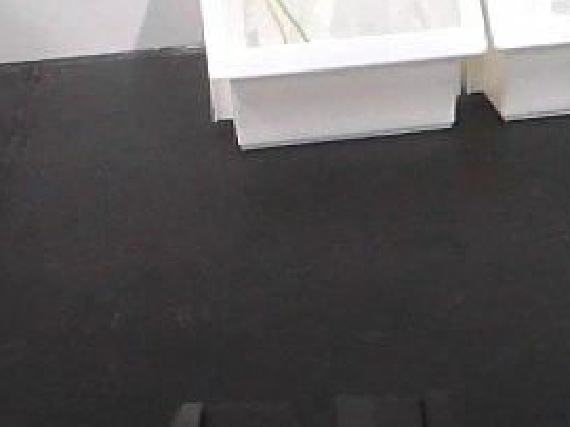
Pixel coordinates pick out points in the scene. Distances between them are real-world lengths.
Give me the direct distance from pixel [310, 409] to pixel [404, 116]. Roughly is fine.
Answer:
10in
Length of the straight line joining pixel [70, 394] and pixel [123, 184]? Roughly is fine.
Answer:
8in
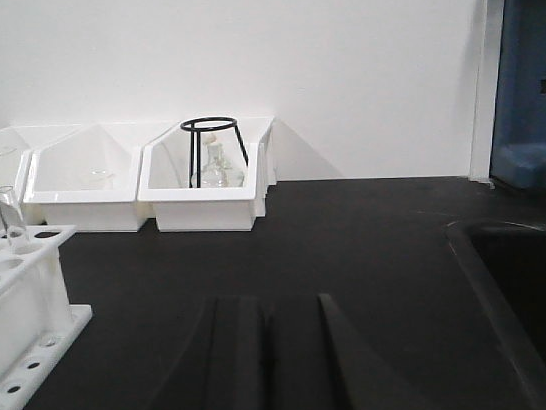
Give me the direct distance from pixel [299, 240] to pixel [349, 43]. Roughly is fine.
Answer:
13in
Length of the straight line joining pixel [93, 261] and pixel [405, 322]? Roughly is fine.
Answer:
15in
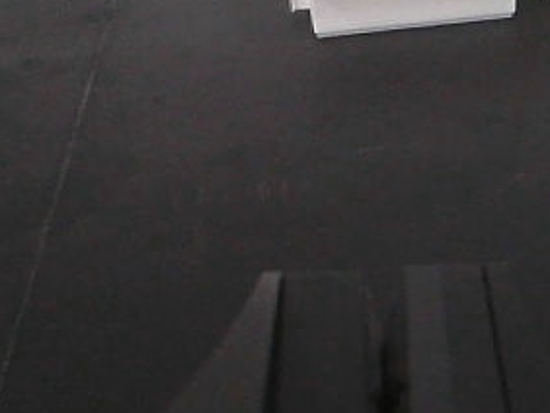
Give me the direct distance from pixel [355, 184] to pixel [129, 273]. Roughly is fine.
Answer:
4in
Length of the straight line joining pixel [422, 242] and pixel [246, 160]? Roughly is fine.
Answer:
5in
